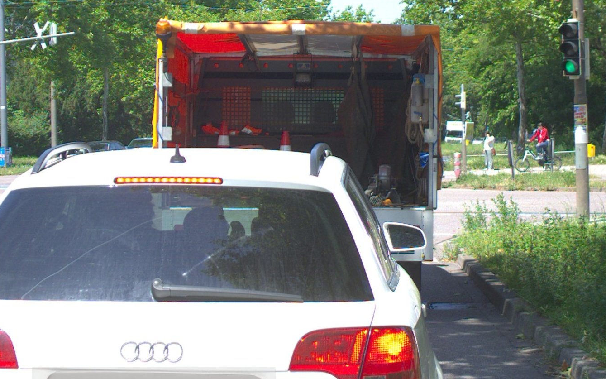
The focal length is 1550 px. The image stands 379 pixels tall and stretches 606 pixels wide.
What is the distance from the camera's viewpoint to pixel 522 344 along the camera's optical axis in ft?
37.2

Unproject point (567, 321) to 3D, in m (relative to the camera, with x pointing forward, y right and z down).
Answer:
(11.15, 1.89, 0.94)

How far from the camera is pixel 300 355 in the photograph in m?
4.33

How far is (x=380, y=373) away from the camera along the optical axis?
14.8 ft

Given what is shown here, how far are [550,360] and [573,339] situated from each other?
0.30 m

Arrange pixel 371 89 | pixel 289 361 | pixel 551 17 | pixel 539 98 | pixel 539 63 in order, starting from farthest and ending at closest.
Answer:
pixel 539 63 → pixel 539 98 → pixel 551 17 → pixel 371 89 → pixel 289 361

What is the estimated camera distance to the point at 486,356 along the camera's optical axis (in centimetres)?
1061

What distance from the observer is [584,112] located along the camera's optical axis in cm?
7439

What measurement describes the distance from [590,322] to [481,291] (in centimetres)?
402

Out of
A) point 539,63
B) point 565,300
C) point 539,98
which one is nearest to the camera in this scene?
point 565,300

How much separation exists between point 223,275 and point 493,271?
1002cm

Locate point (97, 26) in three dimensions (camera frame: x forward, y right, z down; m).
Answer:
(77.54, -10.32, -8.13)

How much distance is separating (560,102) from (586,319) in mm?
64849

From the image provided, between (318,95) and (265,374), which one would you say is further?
(318,95)

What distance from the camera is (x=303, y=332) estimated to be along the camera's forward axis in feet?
14.4

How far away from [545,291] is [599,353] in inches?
84.0

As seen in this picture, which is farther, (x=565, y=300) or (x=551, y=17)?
(x=551, y=17)

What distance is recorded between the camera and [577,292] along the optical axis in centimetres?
1177

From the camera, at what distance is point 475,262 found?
1752 cm

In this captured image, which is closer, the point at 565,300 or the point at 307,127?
the point at 565,300

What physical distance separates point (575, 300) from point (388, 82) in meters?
3.96

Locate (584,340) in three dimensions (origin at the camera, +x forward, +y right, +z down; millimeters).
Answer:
(10487, 1886, 1005)

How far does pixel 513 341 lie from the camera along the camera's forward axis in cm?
1143
